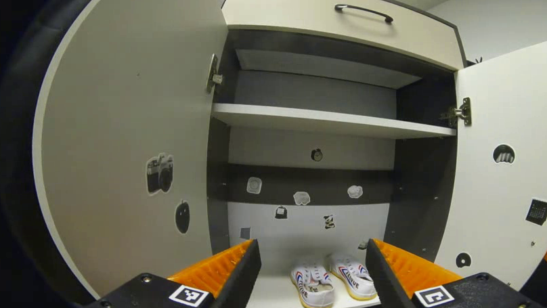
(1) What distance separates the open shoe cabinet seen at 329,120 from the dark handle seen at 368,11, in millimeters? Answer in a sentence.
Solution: The actual distance between the open shoe cabinet seen at 329,120 and the dark handle seen at 368,11 is close to 127 millimeters.
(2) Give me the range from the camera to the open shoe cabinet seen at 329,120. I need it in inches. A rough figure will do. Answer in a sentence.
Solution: In this image, the depth of the open shoe cabinet seen at 329,120 is roughly 6 inches.
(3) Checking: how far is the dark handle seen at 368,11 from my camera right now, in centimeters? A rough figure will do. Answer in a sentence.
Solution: The distance between the lens and the dark handle seen at 368,11 is 14 centimeters.
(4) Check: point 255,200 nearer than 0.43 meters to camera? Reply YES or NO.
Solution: YES.
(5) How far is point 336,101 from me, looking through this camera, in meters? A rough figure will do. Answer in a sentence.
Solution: In this image, the depth of point 336,101 is roughly 0.28 meters.
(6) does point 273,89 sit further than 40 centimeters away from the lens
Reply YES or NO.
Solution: NO.
